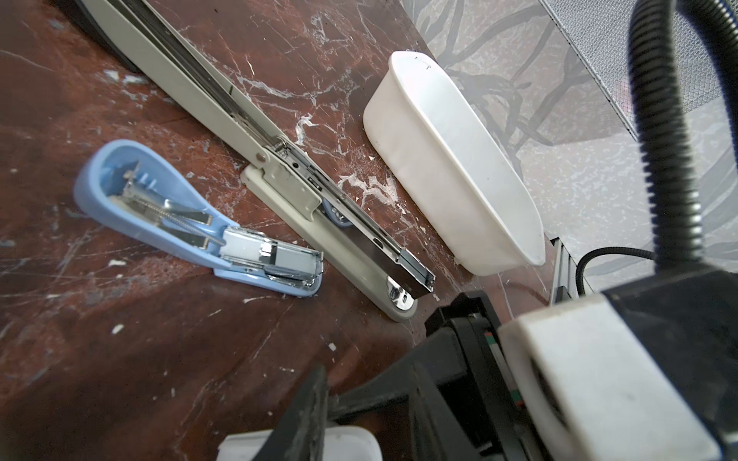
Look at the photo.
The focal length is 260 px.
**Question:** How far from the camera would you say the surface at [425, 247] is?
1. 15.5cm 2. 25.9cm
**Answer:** 2. 25.9cm

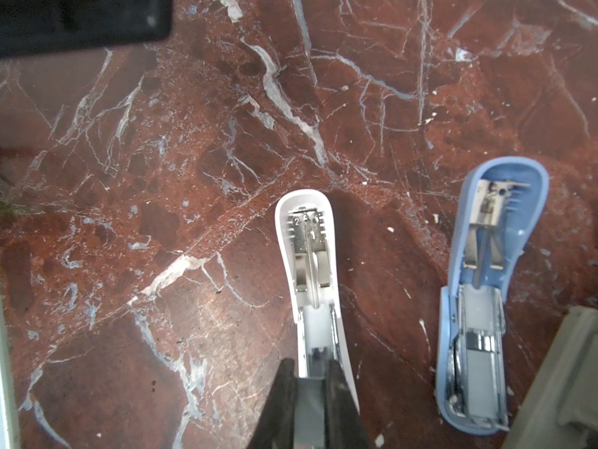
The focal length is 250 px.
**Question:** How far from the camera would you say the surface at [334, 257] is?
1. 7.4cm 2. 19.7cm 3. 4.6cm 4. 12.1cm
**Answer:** 4. 12.1cm

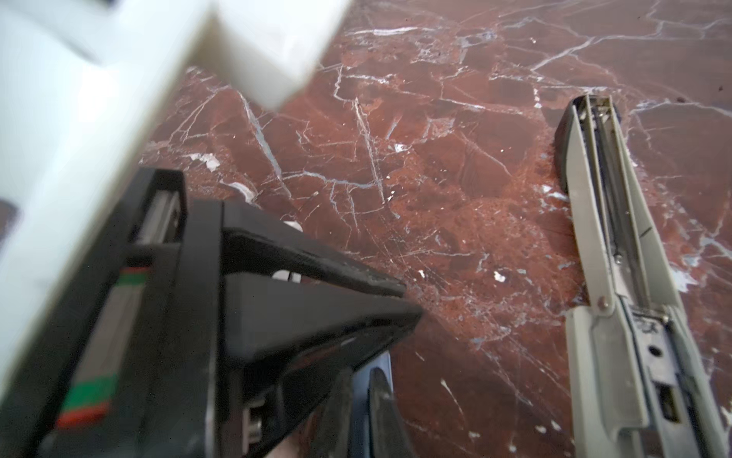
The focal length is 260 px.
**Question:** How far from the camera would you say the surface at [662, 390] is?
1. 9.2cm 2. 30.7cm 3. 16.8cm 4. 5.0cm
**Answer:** 1. 9.2cm

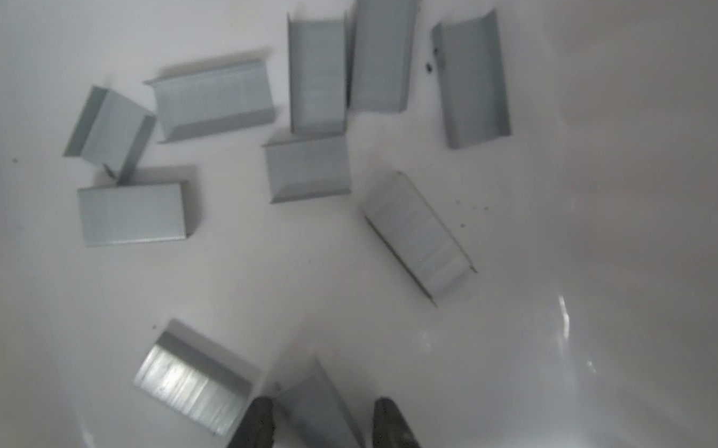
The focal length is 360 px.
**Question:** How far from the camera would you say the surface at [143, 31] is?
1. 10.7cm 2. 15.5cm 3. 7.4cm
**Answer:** 3. 7.4cm

